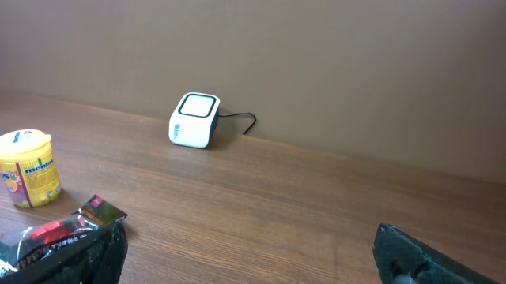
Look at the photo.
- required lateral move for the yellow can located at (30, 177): left
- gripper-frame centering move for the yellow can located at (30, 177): left by 28.2 cm, down by 10.5 cm
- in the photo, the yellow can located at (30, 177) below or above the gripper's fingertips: above
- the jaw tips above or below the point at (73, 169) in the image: below
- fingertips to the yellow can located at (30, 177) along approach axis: 20.1 cm
